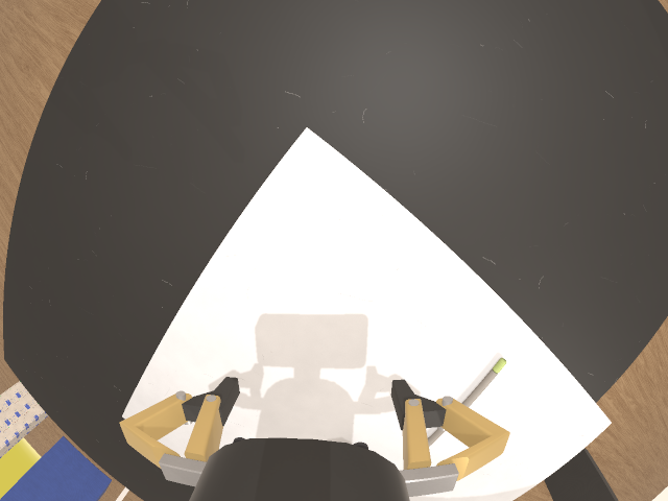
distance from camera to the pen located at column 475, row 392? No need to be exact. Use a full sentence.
Measured from the camera, the pen located at column 475, row 392 is 24 centimeters away.
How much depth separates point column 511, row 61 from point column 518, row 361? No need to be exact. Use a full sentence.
Seen from the camera, point column 518, row 361 lies further off than point column 511, row 61 by about 5 centimeters.
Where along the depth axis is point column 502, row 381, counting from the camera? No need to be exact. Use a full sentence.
The camera is separated from point column 502, row 381 by 24 centimeters.
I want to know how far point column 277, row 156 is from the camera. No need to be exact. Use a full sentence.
From where the picture was taken, point column 277, row 156 is about 22 centimeters away.
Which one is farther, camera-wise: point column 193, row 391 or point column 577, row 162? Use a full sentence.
Between point column 193, row 391 and point column 577, row 162, the object deeper in the scene is point column 193, row 391.
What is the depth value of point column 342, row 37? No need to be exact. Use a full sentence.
From the viewpoint of this photo, point column 342, row 37 is 20 centimeters away.
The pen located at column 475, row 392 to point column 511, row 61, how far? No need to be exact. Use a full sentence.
Measured point to point, the pen located at column 475, row 392 and point column 511, row 61 are 28 centimeters apart.
